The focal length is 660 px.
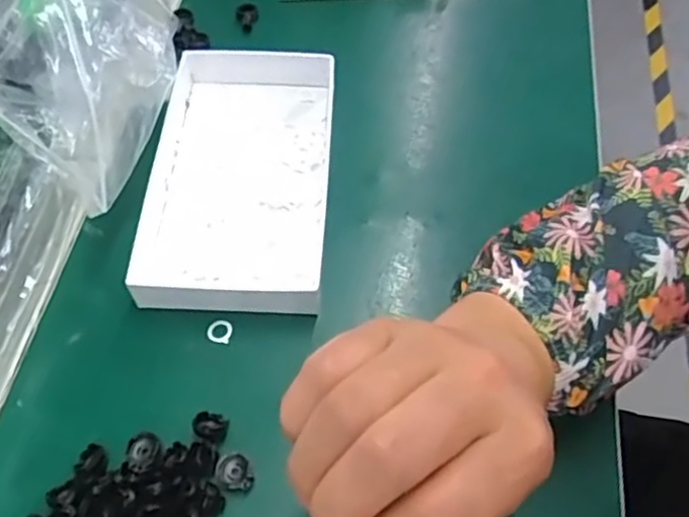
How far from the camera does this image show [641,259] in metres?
0.296

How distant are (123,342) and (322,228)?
0.407 ft

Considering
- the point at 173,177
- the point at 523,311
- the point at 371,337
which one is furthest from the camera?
the point at 173,177

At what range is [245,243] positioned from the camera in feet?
1.230

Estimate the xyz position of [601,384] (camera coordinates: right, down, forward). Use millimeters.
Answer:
(108, 53, 277)

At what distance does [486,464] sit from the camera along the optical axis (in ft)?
0.592

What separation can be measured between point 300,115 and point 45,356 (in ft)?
0.694

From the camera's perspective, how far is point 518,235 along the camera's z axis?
32.2 centimetres

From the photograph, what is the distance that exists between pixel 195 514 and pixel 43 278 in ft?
0.502

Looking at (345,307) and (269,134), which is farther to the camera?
(269,134)

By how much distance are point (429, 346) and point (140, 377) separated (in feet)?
0.617

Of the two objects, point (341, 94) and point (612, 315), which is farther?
point (341, 94)

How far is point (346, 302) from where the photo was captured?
1.180 ft

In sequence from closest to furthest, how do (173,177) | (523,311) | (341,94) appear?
(523,311)
(173,177)
(341,94)

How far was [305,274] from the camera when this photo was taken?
350 millimetres

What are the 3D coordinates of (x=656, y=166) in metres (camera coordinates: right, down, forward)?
(0.153, -0.045, 0.324)

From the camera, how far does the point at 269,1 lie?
1.611 feet

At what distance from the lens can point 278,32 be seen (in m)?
0.481

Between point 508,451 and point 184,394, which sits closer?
point 508,451

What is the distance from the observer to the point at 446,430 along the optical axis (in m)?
0.179

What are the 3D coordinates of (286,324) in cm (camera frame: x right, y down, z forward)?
(-3.1, 3.6, 35.4)

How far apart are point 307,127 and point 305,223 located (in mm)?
78

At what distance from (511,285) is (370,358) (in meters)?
0.101
